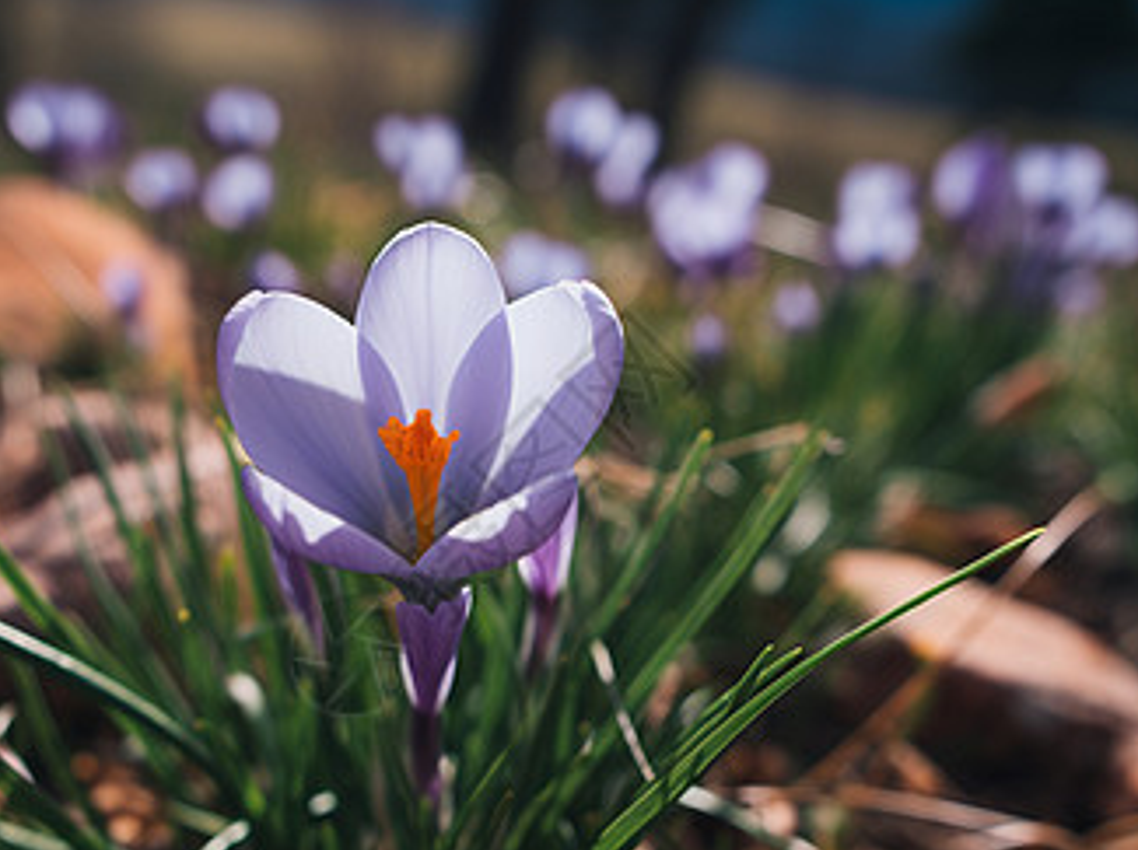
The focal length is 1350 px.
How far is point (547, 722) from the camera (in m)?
0.219
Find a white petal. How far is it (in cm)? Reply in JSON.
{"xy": [554, 383], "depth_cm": 15.8}
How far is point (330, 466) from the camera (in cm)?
16.5
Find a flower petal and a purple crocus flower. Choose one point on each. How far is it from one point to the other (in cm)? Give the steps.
Flower petal: pixel (309, 411), depth ≈ 16.1 cm
Purple crocus flower: pixel (421, 428), depth ≈ 16.2 cm
Offset across the image ≈ 1.3 cm
Depth offset = 16.2 - 16.1 = 0.1 cm
Distance = sqrt(offset across the image^2 + depth offset^2) = sqrt(1.3^2 + 0.1^2) = 1.3 cm
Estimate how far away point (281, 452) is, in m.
0.159
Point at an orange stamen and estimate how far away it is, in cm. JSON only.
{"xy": [418, 466], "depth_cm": 16.1}
